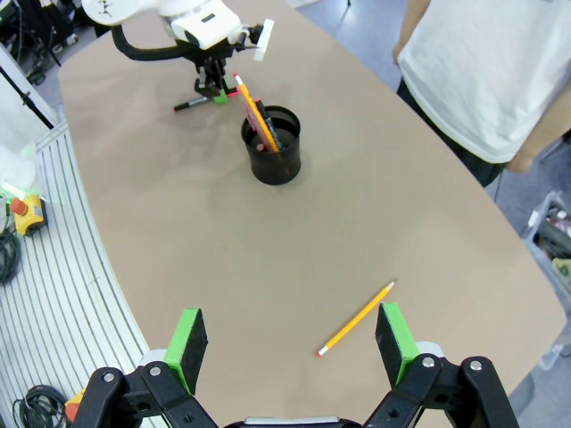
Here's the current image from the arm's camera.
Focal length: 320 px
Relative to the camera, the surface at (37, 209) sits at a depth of 63.9 centimeters.
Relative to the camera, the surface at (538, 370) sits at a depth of 115.9 centimeters.
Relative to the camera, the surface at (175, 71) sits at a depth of 62.3 centimeters.
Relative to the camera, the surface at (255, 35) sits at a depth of 42.9 centimeters.
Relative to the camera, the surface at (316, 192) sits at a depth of 50.9 centimeters.
